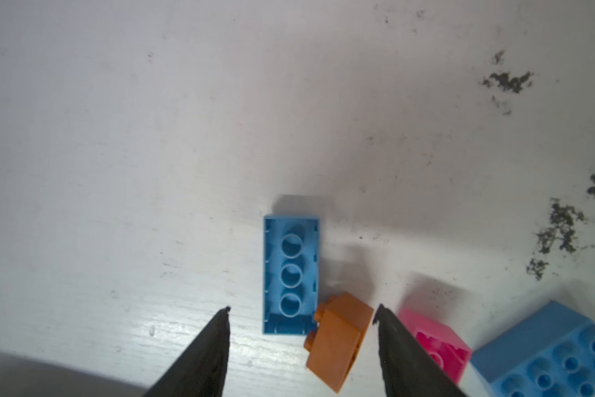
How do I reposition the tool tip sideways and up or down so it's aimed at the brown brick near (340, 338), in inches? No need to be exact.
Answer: right by 1, down by 1
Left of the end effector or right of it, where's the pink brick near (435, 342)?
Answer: right
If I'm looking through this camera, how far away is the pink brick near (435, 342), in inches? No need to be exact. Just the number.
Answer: 5
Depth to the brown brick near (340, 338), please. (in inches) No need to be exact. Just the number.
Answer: 5
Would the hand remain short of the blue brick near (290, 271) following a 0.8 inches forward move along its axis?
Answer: Yep.
